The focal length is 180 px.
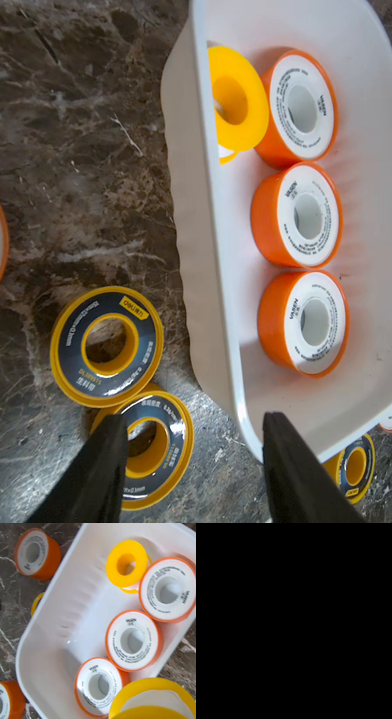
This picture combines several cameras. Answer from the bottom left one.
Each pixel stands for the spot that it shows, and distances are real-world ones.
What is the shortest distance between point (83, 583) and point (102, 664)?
0.11 metres

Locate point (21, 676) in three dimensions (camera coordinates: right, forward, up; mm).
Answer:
(-90, 260, -66)

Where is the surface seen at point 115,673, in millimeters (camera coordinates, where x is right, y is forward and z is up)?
(23, 229, -62)

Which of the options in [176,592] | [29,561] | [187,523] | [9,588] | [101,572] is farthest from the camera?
[9,588]

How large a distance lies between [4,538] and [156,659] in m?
0.37

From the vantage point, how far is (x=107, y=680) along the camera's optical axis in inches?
9.55

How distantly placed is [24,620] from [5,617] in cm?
4.7

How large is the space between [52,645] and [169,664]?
0.17 m

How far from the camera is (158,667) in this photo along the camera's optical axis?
161mm

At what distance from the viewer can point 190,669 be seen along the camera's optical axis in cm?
20.1

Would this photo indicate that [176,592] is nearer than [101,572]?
Yes

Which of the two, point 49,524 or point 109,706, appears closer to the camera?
point 109,706

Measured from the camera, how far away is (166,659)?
15.8 cm

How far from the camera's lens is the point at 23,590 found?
38.4 cm

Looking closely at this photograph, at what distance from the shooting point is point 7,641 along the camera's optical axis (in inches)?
15.36

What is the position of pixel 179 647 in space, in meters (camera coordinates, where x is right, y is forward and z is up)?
(0.101, 0.213, -0.031)

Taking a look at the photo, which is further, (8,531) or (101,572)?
(8,531)

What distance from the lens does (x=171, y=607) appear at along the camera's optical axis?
0.656ft

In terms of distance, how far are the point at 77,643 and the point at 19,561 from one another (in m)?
0.16

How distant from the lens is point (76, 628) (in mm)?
303

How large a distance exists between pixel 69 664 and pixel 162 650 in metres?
0.15

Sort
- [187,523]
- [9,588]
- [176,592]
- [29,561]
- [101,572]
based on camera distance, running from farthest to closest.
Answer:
[9,588] → [29,561] → [101,572] → [187,523] → [176,592]

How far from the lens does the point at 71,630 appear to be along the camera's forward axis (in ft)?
0.99
